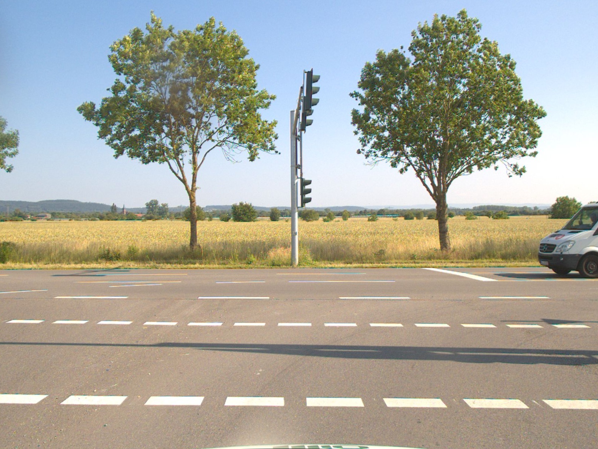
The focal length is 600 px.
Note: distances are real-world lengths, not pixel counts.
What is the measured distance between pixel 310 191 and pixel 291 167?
50.6 inches

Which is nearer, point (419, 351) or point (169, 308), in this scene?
point (419, 351)

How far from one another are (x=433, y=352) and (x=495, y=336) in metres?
1.46

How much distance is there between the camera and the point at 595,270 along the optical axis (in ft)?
59.2

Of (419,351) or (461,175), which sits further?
(461,175)

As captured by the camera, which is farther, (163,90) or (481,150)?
(481,150)

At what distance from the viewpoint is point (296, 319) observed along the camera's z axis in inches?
382

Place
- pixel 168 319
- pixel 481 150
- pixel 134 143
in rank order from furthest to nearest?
pixel 481 150 > pixel 134 143 > pixel 168 319

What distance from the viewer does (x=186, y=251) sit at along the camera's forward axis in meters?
33.2

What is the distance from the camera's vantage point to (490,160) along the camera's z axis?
37081 millimetres

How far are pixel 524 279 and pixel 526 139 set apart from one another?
52.9ft

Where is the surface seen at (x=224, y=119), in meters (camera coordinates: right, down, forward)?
(-3.96, -5.26, 31.75)

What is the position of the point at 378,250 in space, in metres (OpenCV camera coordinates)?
(4.55, 1.40, 34.52)

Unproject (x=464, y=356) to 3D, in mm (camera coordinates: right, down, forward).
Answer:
(1914, 1448, 7021)

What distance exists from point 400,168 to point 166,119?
48.4ft

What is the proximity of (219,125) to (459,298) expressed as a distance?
21.5 meters

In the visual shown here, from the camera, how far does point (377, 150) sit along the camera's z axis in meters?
38.4

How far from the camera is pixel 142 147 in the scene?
36.2m

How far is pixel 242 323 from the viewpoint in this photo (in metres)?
9.30

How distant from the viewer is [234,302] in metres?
11.8

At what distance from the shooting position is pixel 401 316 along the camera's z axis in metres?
9.89

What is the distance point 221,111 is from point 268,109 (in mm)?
3128

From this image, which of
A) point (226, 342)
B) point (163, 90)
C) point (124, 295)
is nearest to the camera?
point (226, 342)
